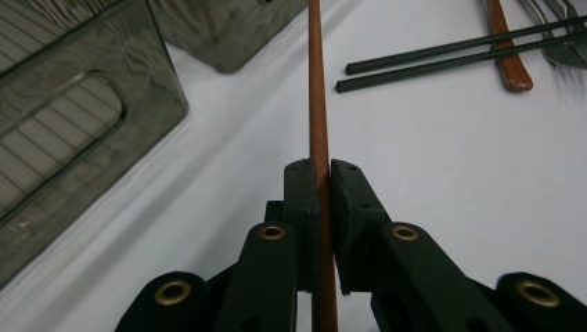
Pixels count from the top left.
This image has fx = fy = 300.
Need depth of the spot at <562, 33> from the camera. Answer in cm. ~22.4 centimetres
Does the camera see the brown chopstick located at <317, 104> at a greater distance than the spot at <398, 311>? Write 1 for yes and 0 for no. 1
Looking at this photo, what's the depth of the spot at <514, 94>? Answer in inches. ~8.0 inches
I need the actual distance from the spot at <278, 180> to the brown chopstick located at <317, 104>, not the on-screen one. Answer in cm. ~7.4 centimetres
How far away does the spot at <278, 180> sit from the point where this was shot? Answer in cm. ~16.6 centimetres
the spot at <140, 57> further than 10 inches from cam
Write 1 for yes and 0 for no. 0
